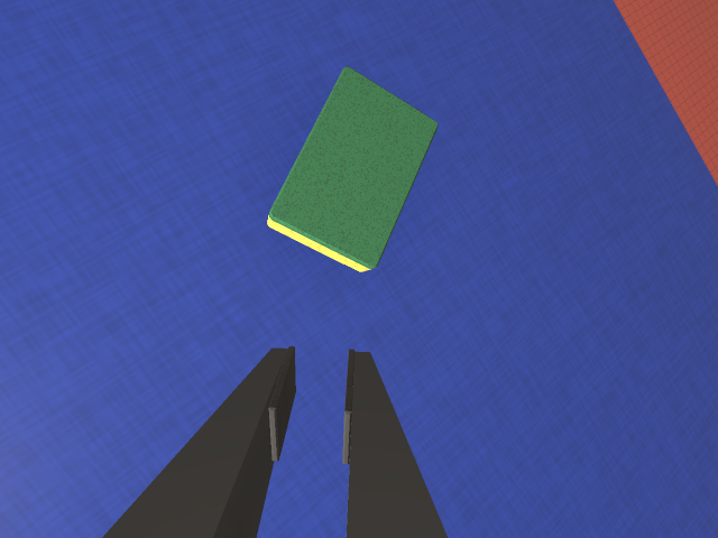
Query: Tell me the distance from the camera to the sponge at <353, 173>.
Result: roughly 18.9 cm
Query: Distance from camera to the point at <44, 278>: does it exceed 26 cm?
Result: no
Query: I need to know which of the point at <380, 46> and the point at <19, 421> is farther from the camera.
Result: the point at <380, 46>
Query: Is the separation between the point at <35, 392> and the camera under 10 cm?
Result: no
